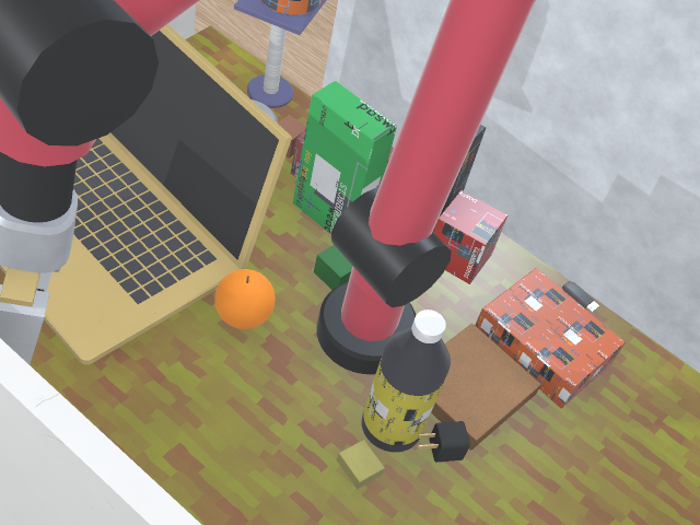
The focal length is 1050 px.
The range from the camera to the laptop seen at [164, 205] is 125.7 cm.
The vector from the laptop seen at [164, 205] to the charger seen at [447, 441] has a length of 44.7 cm.
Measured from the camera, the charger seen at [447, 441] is 108.4 cm away.
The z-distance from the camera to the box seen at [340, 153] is 118.8 cm.
